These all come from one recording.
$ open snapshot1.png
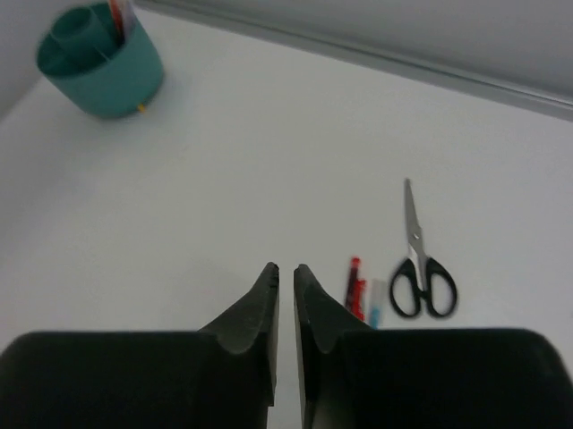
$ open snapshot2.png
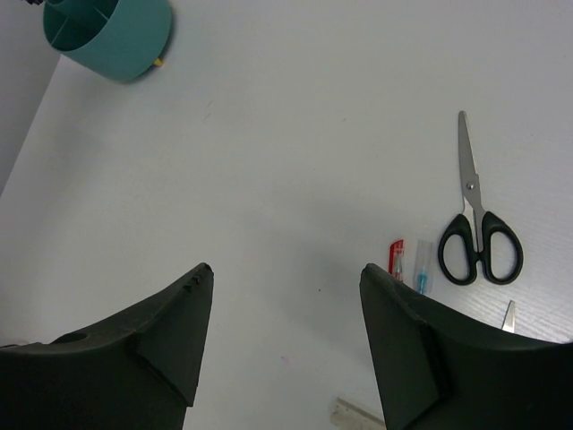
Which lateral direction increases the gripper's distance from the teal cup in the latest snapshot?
Right.
